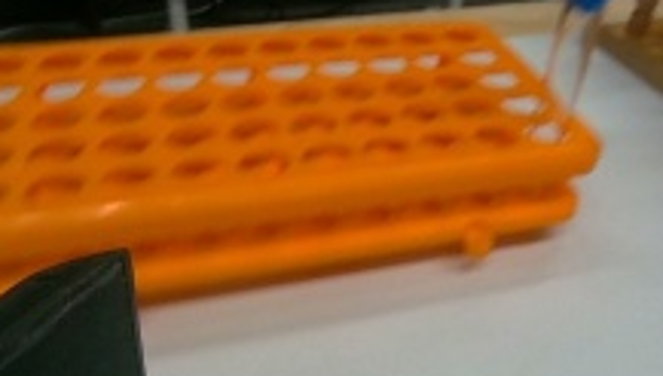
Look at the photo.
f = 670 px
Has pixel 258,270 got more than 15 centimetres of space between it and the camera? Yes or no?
yes

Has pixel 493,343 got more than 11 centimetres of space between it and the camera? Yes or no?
yes

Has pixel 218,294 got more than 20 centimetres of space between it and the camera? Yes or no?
yes

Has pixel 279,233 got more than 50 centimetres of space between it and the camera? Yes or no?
no

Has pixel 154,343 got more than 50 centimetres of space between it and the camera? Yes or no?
no

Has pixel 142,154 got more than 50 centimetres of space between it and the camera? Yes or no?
no

